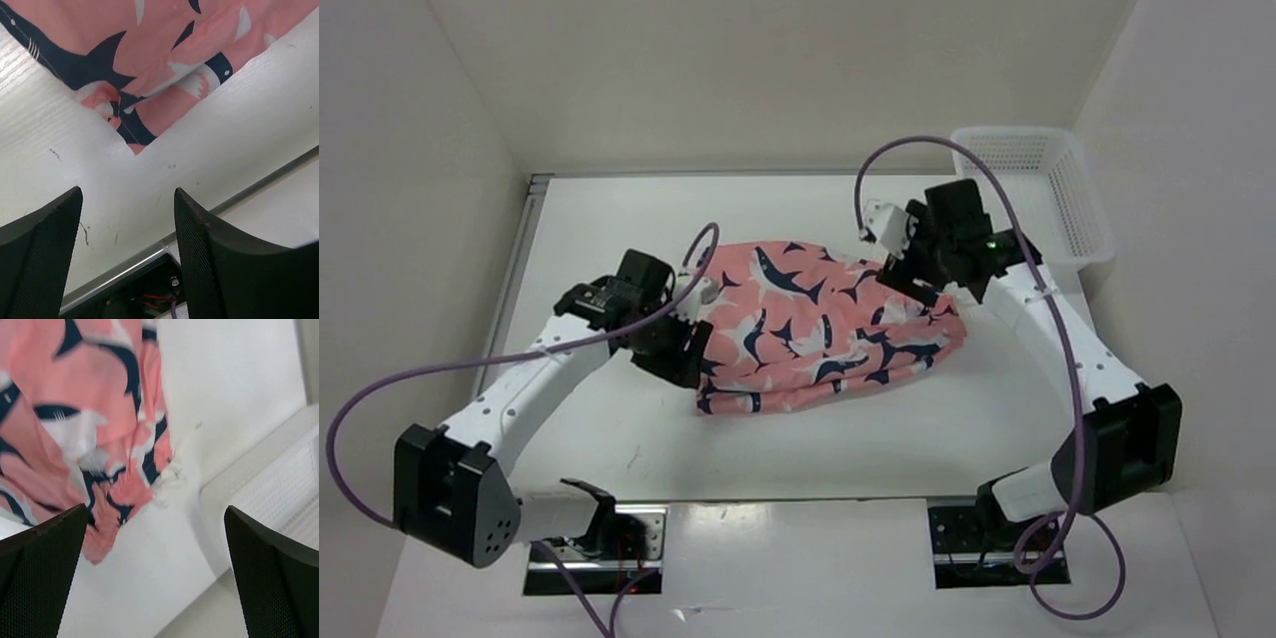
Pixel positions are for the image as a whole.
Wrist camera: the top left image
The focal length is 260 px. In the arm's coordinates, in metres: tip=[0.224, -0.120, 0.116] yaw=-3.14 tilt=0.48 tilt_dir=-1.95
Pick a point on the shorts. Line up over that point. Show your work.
Shorts: pixel (143, 60)
Where the gripper would land: (109, 131)
Gap right in the picture ≈ 0.028 m
Gap up in the picture ≈ 0.063 m
Picture right, in the arm's axes = (cos(yaw), sin(yaw)) = (cos(-3.14), sin(-3.14)) = (-1.000, -0.002)
Picture up, in the arm's axes = (-sin(yaw), cos(yaw)) = (0.002, -1.000)
Move = gap right × picture right + gap up × picture up = 0.028 × (-1.000, -0.002) + 0.063 × (0.002, -1.000) = (-0.028, -0.063) m
Goal = tip + move = (0.224, -0.120) + (-0.028, -0.063) = (0.196, -0.183) m
Distance to move = √((-0.028)² + (-0.063)²) = 0.069 m
Lined up before moving (within 0.02 m)? 0.069 ≥ 0.02, so no
